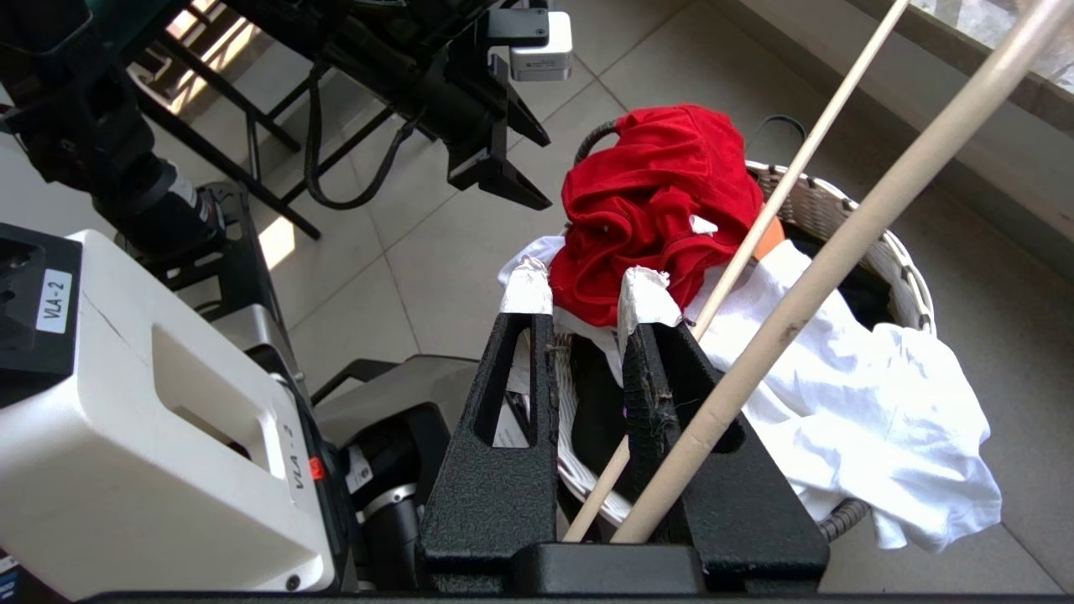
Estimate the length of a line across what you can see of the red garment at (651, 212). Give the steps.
Actual span ≈ 22.9 cm
Edge pixels: (585, 321), (713, 111)
Apparent span = √((713 - 585)² + (321 - 111)²) = 246 px
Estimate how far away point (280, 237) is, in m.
1.515
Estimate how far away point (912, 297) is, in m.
0.406
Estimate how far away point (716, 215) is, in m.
0.452
